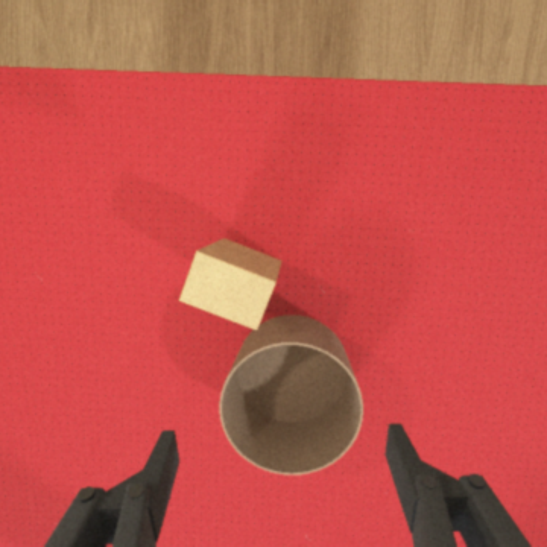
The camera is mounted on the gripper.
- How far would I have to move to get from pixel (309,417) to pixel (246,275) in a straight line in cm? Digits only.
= 22.0
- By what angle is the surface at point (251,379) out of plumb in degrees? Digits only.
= 90
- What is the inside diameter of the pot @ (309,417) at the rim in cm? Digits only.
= 12.6
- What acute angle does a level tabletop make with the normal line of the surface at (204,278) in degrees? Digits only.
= 90
